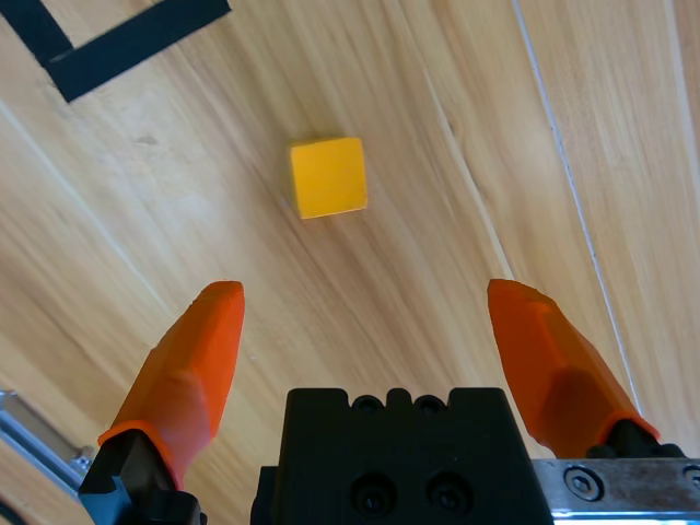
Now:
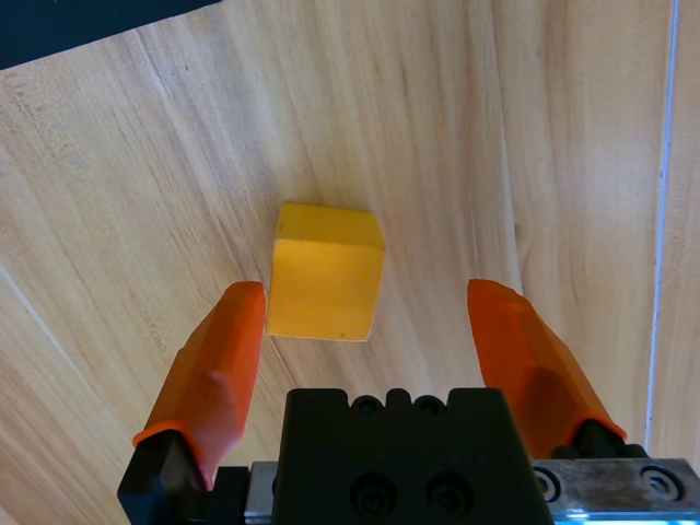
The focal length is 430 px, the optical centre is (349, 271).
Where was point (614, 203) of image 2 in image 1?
[509, 92]
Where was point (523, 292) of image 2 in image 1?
[469, 170]
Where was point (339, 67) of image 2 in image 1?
[307, 39]
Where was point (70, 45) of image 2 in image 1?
[137, 62]
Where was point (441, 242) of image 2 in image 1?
[402, 145]
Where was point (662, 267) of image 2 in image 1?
[557, 130]
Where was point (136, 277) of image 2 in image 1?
[199, 218]
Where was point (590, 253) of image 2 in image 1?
[505, 131]
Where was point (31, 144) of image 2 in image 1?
[118, 135]
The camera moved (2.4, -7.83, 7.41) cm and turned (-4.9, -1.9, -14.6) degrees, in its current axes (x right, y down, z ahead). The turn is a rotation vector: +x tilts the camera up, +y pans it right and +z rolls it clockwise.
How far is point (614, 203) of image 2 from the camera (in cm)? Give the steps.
Match in image 1: (509, 92)
Lens distortion: small
Without the rotation = (509, 92) rotated by (4.9, 1.9, 14.6) degrees = (579, 96)
Shift in y = 96 − 203 = -107 px
Pixels from centre = 96 − 271 = -175 px
Depth = (focal length × move down − pixels from centre × move ahead) / shift = (430 × (-7.83) − (-175) × 7.41) / (-107) = (-3366.9 − (-1296.75)) / (-107) = -2070.15 / (-107) = 19.3 cm
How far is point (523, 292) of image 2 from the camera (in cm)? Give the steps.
Match in image 1: (469, 170)
Lens distortion: small
Without the rotation = (469, 170) rotated by (4.9, 1.9, 14.6) degrees = (514, 166)
Shift in y = 166 − 292 = -126 px
Pixels from centre = 166 − 271 = -105 px
Depth = (focal length × move down − pixels from centre × move ahead) / shift = (430 × (-7.83) − (-105) × 7.41) / (-126) = (-3366.9 − (-778.05)) / (-126) = -2588.85 / (-126) = 20.5 cm
